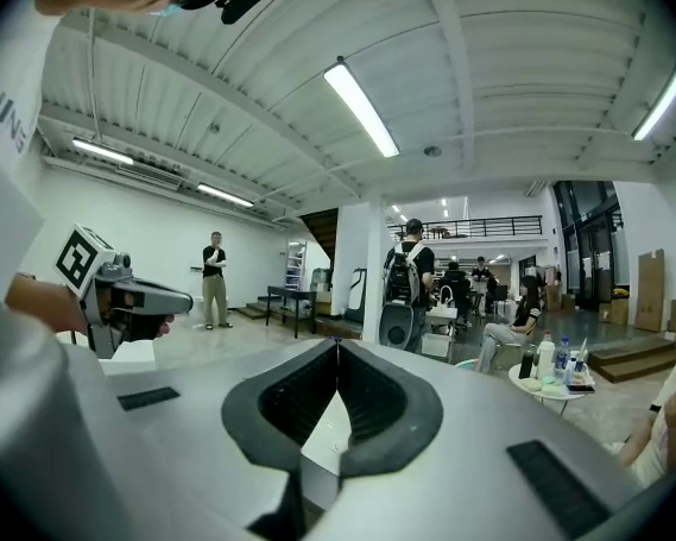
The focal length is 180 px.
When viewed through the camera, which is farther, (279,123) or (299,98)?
(279,123)

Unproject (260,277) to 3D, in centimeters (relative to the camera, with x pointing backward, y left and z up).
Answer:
(-510.1, 228.2, -23.5)

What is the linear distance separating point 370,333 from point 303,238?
392.3 cm

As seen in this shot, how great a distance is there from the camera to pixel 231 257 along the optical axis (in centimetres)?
434.2

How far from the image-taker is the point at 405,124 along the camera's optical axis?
5.096ft

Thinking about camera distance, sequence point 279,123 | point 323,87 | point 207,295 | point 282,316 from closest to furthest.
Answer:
point 323,87, point 279,123, point 207,295, point 282,316

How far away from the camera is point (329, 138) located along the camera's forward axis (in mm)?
1919

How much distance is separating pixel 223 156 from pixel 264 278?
3644mm

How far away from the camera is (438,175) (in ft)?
7.451

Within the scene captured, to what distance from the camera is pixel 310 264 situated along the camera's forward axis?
586.7 cm

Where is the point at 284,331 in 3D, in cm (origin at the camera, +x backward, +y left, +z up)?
(-337.1, 103.1, -118.8)

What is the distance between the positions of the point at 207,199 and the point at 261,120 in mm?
3118

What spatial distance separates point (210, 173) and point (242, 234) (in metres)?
2.277

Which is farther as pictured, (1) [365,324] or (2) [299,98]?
(1) [365,324]

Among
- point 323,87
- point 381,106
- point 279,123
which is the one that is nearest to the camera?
point 323,87

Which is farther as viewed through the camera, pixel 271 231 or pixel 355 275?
pixel 271 231

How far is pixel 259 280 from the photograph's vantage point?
5072mm

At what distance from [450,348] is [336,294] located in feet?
7.170

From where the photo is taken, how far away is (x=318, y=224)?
4505 mm

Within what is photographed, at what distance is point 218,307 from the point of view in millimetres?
3002

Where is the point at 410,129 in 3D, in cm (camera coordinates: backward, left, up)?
(-161.8, -84.1, 160.4)

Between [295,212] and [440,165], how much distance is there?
317.3 cm

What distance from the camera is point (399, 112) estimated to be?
55.21 inches
